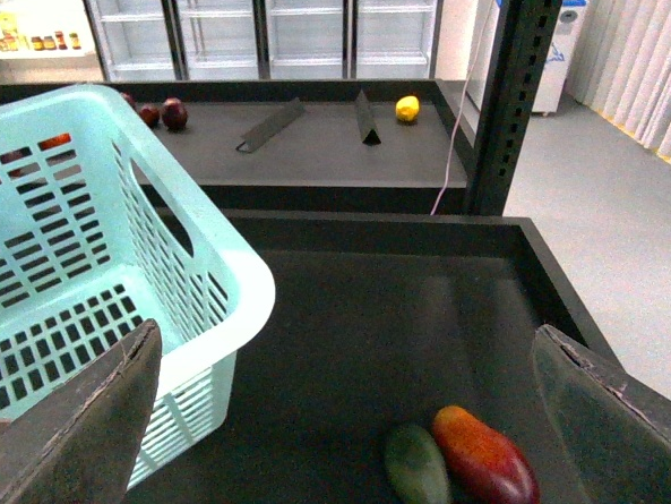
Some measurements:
Operator: Suppose you stand behind the camera facing the same way. Which shoulder, right or left, is the red-orange fruit at x=484, y=454 closer to?
Robot: Right
Operator: In the camera image, which side of the green fruit at x=416, y=463, left or right, is the one nearer the gripper?
Robot: Left
Operator: If something struck the red-orange fruit at x=484, y=454 on its right as seen in the photo, would the red-orange fruit at x=484, y=454 move toward the edge or the middle of the frame?
Robot: The middle
